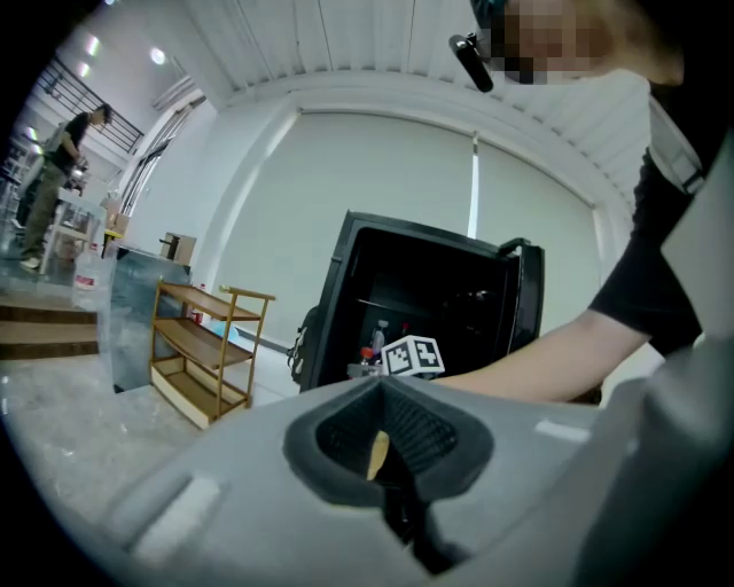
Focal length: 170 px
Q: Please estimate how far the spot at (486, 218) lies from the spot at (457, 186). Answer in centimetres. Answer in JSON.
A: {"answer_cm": 31.2}
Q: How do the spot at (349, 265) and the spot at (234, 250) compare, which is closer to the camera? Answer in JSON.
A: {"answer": "spot at (349, 265)"}
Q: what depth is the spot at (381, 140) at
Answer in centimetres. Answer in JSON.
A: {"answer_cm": 110.4}
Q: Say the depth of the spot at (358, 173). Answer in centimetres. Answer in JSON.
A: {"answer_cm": 107.5}
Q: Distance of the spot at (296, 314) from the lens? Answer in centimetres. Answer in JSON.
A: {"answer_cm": 100.4}
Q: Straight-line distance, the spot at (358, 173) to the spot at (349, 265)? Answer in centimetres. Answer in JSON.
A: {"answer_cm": 108.2}
